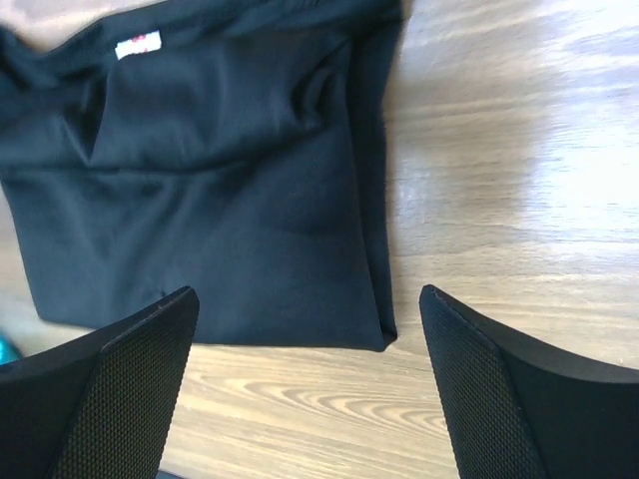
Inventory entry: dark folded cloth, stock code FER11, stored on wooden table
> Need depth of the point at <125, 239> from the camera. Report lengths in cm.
22.1 cm
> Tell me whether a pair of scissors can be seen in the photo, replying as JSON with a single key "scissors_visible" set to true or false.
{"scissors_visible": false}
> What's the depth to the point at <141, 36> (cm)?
19.1 cm
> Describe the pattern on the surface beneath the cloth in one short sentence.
It has a light brown wood-grain pattern with darker streaks.
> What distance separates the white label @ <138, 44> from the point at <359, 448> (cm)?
30.2 cm
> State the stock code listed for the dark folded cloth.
FER11
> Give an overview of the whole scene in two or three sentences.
A dark piece of fabric, partly folded and creased, lies on a light wood-grain surface. Two dark gripper fingers reach in from the bottom left and bottom right corners. A bit of a teal object shows at the left edge.
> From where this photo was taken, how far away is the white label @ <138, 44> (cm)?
19.4 cm
